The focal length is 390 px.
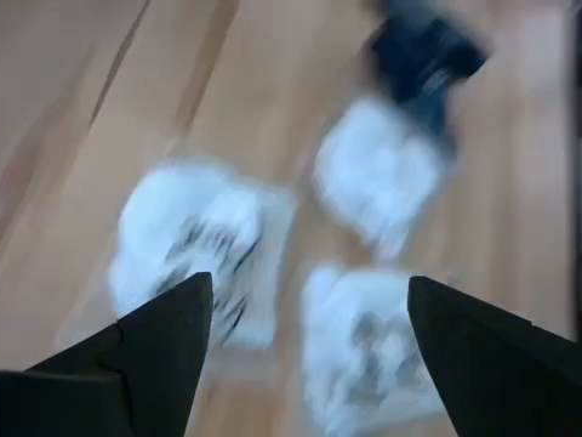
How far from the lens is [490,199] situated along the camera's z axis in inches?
11.81

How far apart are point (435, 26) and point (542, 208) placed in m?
0.17

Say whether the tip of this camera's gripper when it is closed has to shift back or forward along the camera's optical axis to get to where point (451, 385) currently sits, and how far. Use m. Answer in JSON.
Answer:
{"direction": "back", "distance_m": 0.023}

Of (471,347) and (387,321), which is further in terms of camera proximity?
(387,321)

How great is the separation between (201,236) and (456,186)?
0.20 m

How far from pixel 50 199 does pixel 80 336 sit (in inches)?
2.38

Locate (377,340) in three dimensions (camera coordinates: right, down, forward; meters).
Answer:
(0.043, 0.060, 0.196)

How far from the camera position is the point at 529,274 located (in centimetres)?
30.2

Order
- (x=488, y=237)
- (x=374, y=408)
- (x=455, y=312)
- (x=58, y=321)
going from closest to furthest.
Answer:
1. (x=455, y=312)
2. (x=58, y=321)
3. (x=374, y=408)
4. (x=488, y=237)

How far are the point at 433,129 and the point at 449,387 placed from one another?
20.9 cm

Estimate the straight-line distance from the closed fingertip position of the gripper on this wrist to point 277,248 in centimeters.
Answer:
8.3

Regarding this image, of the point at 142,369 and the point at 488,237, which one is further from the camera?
the point at 488,237

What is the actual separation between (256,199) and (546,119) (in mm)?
311

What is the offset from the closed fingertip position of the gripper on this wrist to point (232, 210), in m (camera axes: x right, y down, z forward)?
(-0.033, -0.024, 0.069)

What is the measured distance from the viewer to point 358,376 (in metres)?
0.19

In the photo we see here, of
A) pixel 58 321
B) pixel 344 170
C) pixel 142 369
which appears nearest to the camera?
pixel 142 369

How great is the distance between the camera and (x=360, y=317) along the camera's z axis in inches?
7.73

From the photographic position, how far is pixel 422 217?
0.868ft

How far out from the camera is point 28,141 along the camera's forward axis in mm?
167

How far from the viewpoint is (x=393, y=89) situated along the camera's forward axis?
263 mm

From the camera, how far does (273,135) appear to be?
226 millimetres

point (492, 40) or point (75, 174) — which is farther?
point (492, 40)

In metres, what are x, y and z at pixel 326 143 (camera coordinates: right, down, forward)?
(0.020, -0.043, 0.229)

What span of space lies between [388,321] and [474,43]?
0.710 ft

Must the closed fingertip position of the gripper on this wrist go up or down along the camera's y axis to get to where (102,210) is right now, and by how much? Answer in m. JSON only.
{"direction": "up", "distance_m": 0.024}

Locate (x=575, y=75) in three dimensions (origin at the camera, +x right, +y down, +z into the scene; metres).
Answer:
(0.285, -0.143, 0.403)

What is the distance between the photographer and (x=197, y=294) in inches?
3.54
